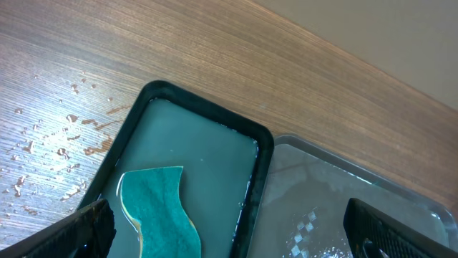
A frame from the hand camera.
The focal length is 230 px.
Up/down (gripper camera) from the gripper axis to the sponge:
Down
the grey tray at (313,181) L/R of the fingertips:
Right
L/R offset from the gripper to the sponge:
8.0 cm to the left
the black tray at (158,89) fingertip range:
24.5 cm
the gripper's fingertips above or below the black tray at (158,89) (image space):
Below
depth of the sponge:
25.2 cm
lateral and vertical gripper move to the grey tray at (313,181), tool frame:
13.3 cm to the right; 16.1 cm down
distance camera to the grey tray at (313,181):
36.5 cm
